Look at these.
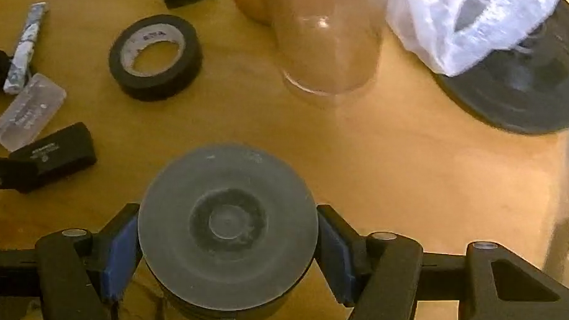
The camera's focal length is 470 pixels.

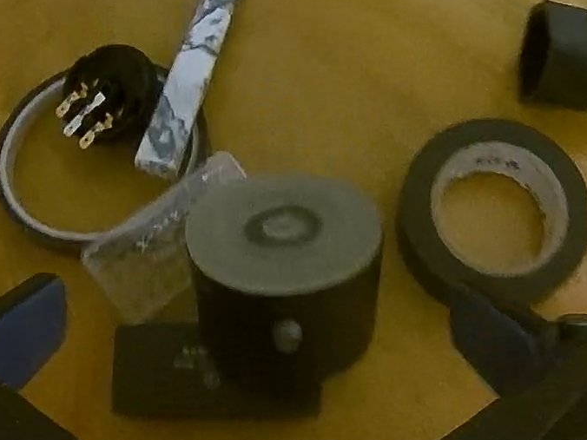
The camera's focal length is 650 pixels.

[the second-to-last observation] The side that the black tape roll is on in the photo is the left.
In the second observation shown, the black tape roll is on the right.
